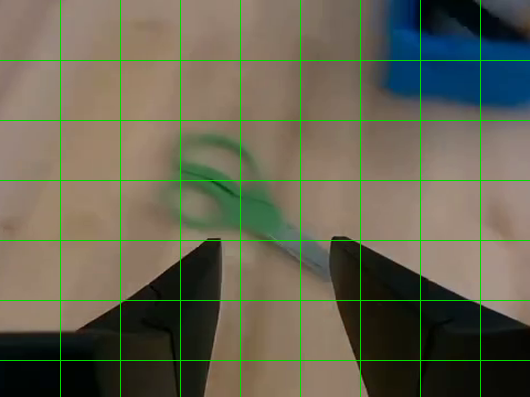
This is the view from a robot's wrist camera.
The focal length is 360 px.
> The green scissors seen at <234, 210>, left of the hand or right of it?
left
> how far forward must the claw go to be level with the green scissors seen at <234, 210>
8.5 centimeters
